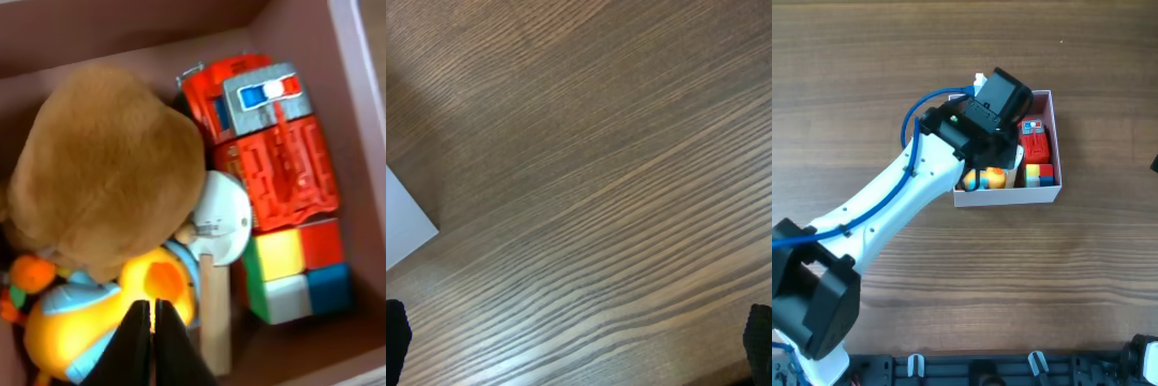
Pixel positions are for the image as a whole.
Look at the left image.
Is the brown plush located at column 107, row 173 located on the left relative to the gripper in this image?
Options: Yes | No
Yes
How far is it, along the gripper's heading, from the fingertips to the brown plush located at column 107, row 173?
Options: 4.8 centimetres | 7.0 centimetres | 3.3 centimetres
7.0 centimetres
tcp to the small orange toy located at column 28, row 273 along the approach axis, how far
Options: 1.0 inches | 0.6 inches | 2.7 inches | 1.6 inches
2.7 inches
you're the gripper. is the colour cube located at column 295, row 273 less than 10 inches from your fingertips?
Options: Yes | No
Yes
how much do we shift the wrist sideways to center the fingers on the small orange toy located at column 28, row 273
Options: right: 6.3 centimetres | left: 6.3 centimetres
left: 6.3 centimetres
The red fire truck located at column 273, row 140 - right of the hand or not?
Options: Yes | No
Yes
